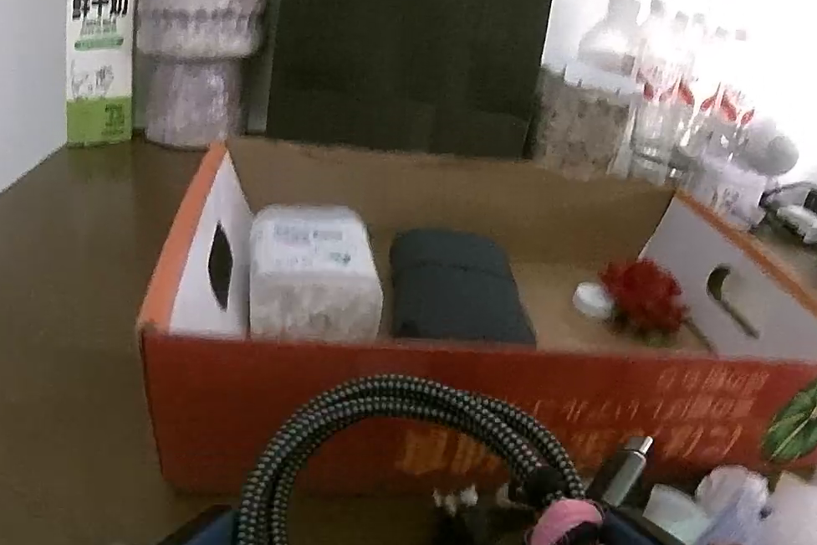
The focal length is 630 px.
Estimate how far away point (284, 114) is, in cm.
56.1
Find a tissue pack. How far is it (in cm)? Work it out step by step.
Location: (310, 281)
Opposite edges: (250, 274), (377, 274)
Span in the image = 377 − 250 = 127 px
Physical span ≈ 6.1 cm
Depth = focal length × physical span / span in the image = 630 × 6.1 / 127 = 30.3 cm
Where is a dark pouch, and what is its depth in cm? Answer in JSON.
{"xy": [457, 295], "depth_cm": 31.6}
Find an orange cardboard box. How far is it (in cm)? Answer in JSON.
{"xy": [261, 383], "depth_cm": 19.5}
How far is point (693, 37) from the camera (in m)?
0.623
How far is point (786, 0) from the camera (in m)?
0.612
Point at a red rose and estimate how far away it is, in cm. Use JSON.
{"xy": [640, 295], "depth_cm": 37.1}
